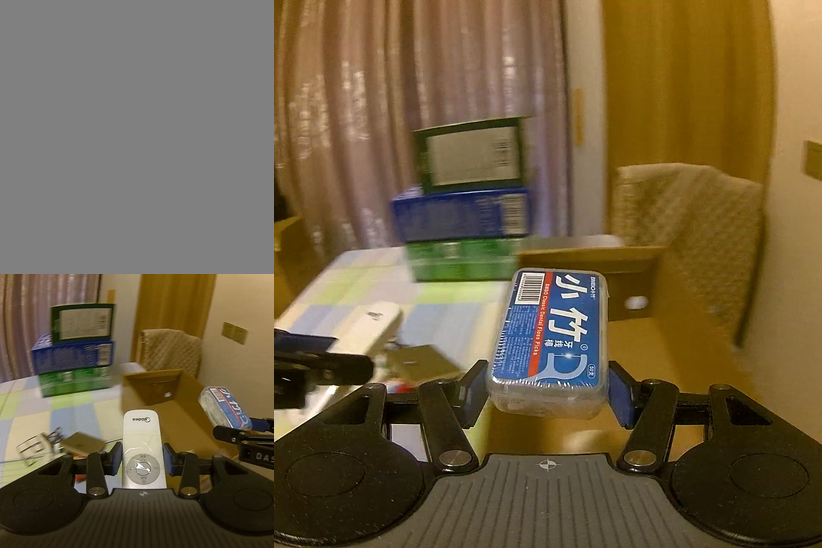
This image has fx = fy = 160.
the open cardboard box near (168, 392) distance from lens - 54.0 cm
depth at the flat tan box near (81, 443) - 35.1 cm
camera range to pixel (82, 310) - 37.7 cm
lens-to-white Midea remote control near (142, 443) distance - 15.3 cm
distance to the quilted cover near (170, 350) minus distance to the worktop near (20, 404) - 33.2 cm
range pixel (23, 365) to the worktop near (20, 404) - 104.3 cm
